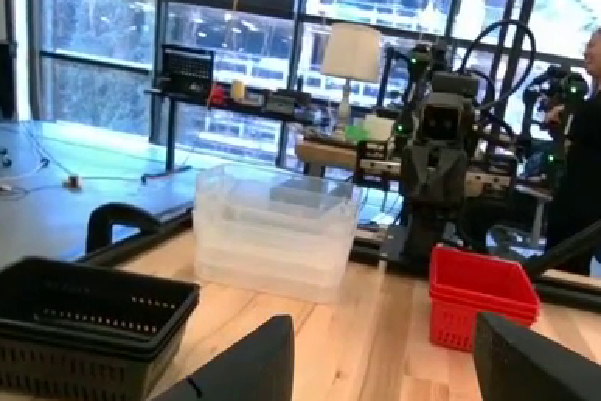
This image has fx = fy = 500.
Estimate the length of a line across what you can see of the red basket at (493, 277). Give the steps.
True span ≈ 11.0 cm
Opposite edges: (429, 293), (536, 316)
Apparent span = √((536 - 429)² + (316 - 293)²) = 109 px
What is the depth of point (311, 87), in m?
4.071
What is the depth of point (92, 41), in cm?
445.7
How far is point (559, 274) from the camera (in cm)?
83.7
